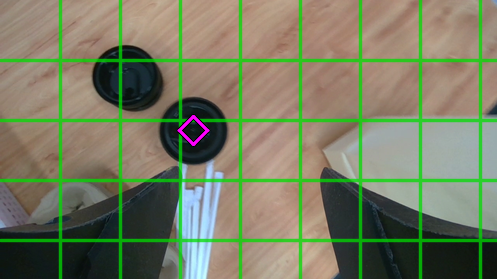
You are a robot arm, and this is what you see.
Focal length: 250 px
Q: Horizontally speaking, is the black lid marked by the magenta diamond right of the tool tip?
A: No.
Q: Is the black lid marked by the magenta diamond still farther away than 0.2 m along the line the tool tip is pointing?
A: No.
